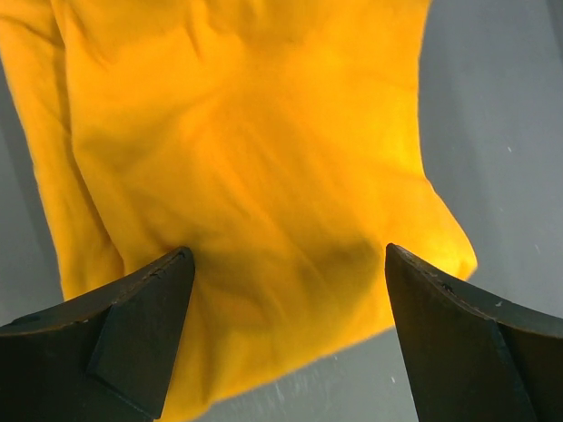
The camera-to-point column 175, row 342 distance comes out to one hundred twenty-six millimetres.
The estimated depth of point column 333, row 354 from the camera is two hundred millimetres.
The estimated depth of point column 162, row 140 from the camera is one hundred forty millimetres.
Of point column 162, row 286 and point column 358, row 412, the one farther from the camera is point column 358, row 412.
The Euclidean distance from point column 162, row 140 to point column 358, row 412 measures one hundred eighty-two millimetres.
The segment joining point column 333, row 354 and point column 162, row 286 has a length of one hundred twenty-four millimetres.
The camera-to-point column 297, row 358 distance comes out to one hundred fifty millimetres.
